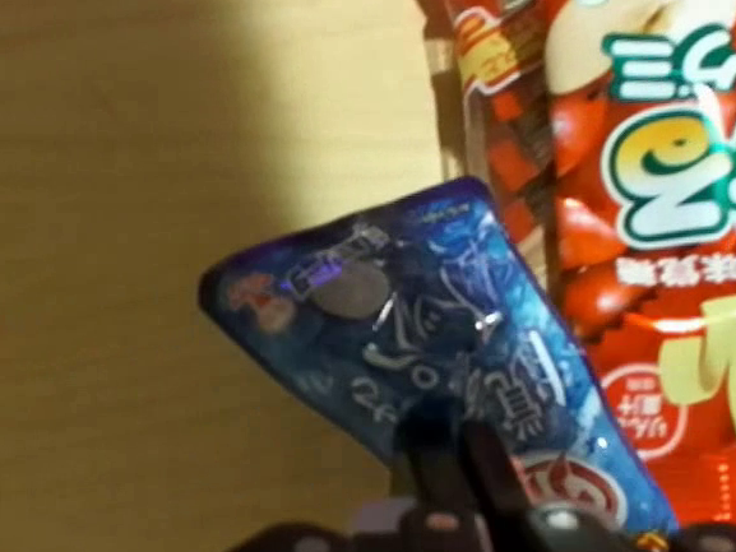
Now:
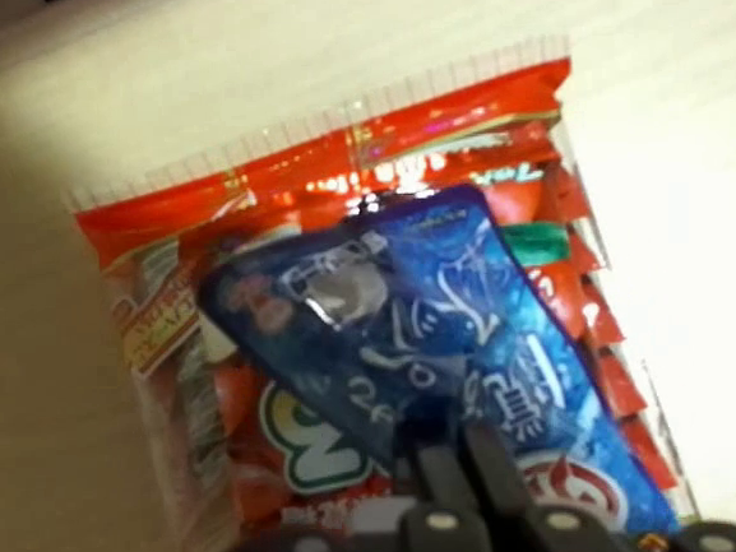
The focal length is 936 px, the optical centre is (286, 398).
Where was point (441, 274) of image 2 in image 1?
moved
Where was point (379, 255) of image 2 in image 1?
moved
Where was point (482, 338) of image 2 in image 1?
moved
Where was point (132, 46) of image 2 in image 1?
out of view
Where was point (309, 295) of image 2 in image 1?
moved
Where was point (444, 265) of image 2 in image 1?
moved
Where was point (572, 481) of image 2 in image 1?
moved
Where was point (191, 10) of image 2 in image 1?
out of view
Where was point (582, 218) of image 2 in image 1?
out of view
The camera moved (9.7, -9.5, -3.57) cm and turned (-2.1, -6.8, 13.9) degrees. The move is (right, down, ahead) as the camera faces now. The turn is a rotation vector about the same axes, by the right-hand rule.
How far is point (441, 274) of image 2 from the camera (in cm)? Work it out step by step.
Same point in image 1: it moved, so can't triangulate
Estimated depth ≈ 16.8 cm
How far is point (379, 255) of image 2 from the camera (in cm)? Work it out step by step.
Same point in image 1: it moved, so can't triangulate
Estimated depth ≈ 16.9 cm
